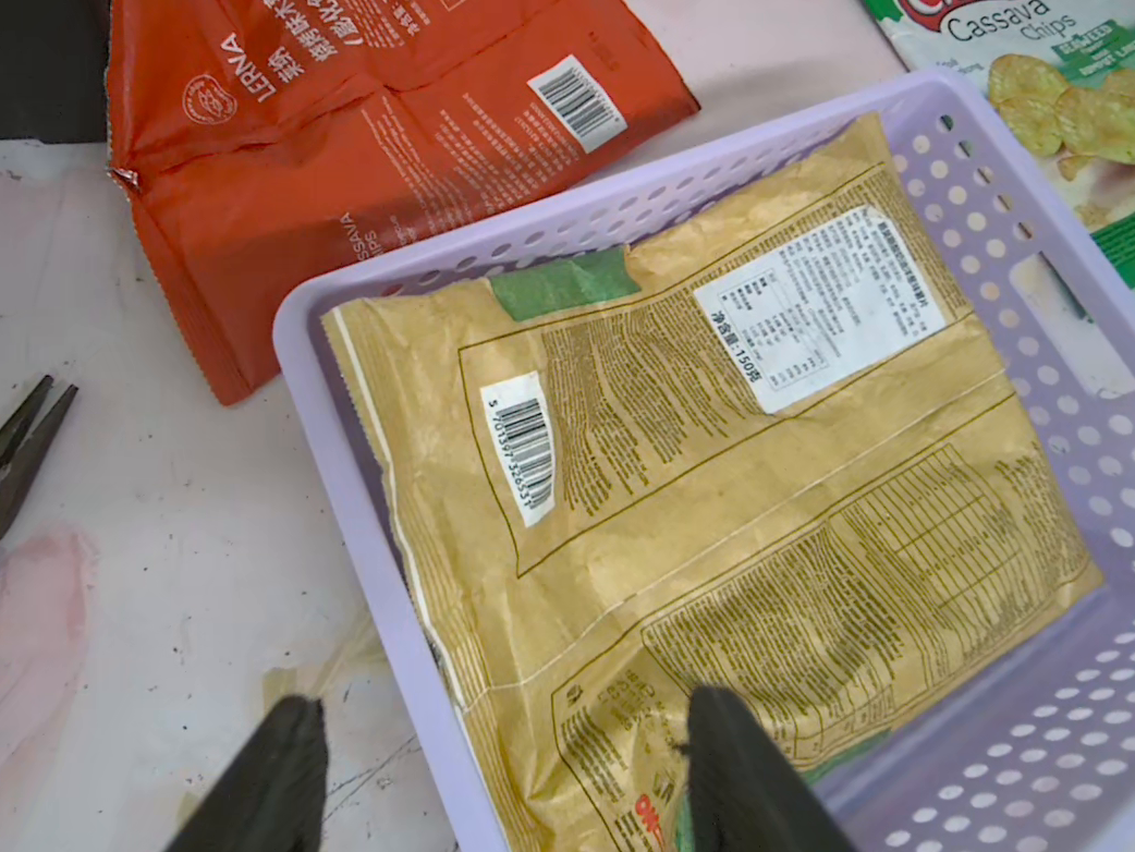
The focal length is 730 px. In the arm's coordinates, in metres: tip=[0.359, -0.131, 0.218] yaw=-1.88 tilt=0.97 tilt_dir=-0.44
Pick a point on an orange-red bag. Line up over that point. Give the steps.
Orange-red bag: at (363, 78)
Spot straight below the gripper: (428, 731)
Error right in the picture ≈ -0.037 m
Error up in the picture ≈ 0.252 m
Picture right, in the arm's axes = (cos(yaw), sin(yaw)) = (cos(-1.88), sin(-1.88)) = (-0.304, -0.953)
Picture up, in the arm's axes = (-sin(yaw), cos(yaw)) = (0.953, -0.304)
Move = error right × picture right + error up × picture up = -0.037 × (-0.304, -0.953) + 0.252 × (0.953, -0.304) = (0.251, -0.041) m
Goal = tip + move = (0.359, -0.131) + (0.251, -0.041) = (0.610, -0.172) m
Distance to move = √(0.251² + (-0.041)²) = 0.254 m
Lined up to begin with (within 0.02 m)? 0.254 ≥ 0.02, so no
